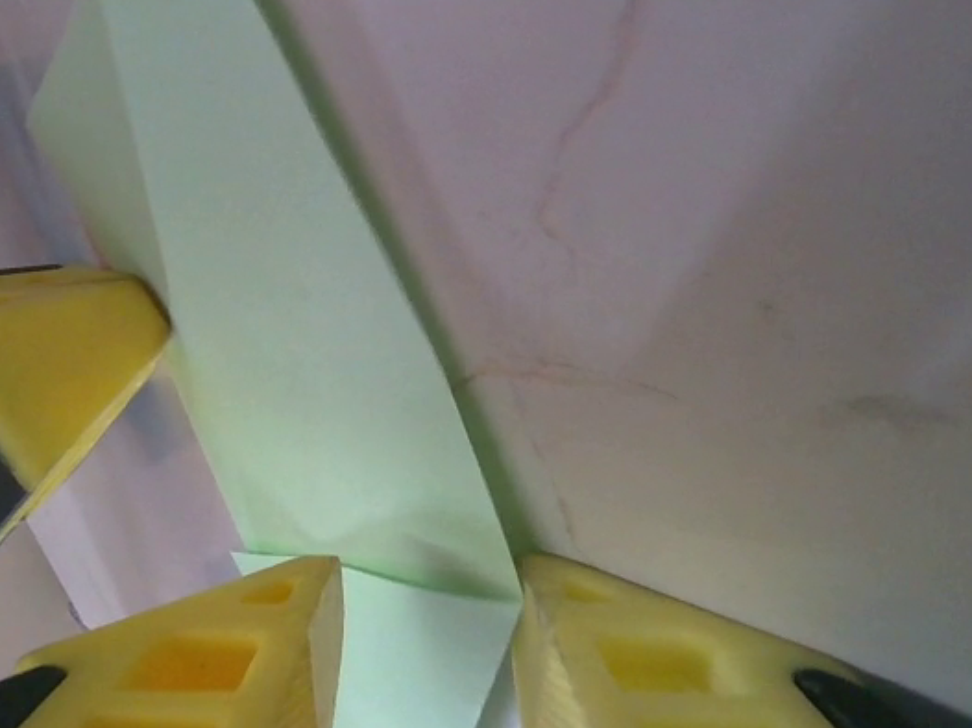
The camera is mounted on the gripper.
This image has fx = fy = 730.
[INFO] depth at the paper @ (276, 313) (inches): 4.5
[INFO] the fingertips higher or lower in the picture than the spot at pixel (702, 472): lower
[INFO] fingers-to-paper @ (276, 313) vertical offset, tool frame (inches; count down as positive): -0.9
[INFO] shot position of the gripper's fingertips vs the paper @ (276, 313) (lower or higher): lower
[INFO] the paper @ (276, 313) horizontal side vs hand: left
